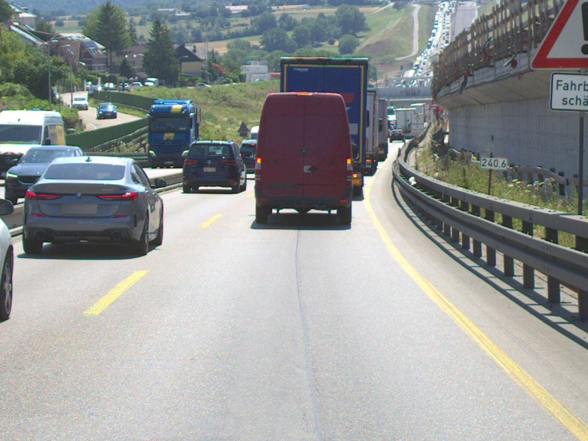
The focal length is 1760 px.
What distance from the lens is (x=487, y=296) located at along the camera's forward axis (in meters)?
19.4

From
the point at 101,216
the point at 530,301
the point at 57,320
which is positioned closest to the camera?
the point at 57,320

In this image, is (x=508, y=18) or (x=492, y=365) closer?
(x=492, y=365)

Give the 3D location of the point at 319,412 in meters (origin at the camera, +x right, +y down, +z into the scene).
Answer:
(0.15, 1.13, 10.50)

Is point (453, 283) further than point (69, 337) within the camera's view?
Yes

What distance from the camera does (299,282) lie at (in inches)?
801

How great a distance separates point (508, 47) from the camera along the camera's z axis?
54570 millimetres

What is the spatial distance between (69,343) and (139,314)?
8.90ft

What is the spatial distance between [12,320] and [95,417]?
16.8 ft

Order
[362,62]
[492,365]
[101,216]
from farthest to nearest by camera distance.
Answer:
[362,62] → [101,216] → [492,365]

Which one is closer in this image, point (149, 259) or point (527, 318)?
point (527, 318)

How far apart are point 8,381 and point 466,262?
14.1m

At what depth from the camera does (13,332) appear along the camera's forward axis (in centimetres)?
1498

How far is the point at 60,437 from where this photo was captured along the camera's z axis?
31.3 ft

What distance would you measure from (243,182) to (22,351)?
132 feet

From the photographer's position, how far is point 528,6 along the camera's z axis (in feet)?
162

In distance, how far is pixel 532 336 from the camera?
15.2 metres

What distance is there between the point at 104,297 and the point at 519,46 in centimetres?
3517

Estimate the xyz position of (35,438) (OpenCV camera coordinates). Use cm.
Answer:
(-139, 116, 945)

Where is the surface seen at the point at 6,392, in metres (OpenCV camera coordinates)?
(-1.82, 1.08, 11.16)

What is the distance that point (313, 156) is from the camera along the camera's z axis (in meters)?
34.2

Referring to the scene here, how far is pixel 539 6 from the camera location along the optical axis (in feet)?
153

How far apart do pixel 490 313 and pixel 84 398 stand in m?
7.16
